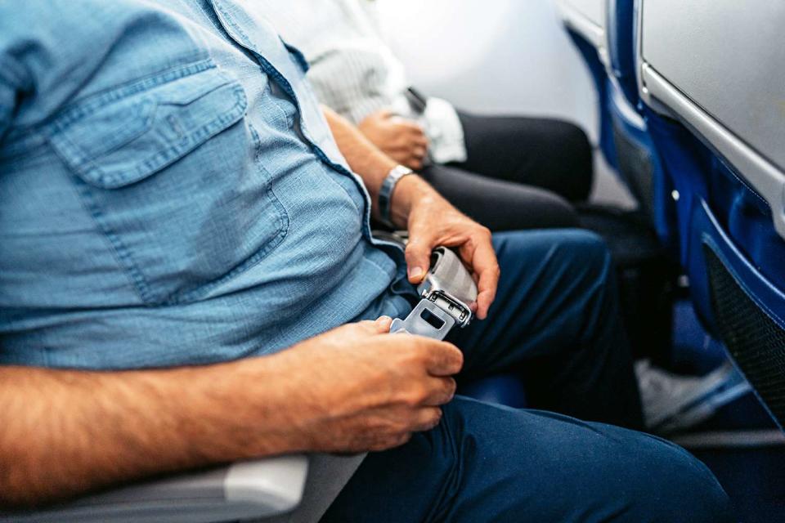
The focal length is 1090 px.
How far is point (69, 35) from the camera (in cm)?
80.8
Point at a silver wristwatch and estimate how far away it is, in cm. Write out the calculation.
Position in the image: (388, 192)
Endpoints: (382, 221), (398, 165)
Apparent size = √((398 - 382)² + (221 - 165)²) = 58 px
True size ≈ 6.1 cm
Depth = focal length × true size / apparent size = 1090 × 6.1 / 58 = 114.6 cm
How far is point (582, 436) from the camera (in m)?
0.93
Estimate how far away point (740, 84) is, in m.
0.84
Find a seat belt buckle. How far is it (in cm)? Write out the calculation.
Position in the image: (441, 298)
Endpoints: (421, 335), (460, 261)
Apparent size = √((460 - 421)² + (335 - 261)²) = 84 px
True size ≈ 7.3 cm
Depth = focal length × true size / apparent size = 1090 × 7.3 / 84 = 94.7 cm
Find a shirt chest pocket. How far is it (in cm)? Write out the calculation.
Position in the image: (173, 181)
Endpoints: (119, 87), (231, 277)
Apparent size = √((231 - 119)² + (277 - 87)²) = 221 px
True size ≈ 17.0 cm
Depth = focal length × true size / apparent size = 1090 × 17.0 / 221 = 83.8 cm
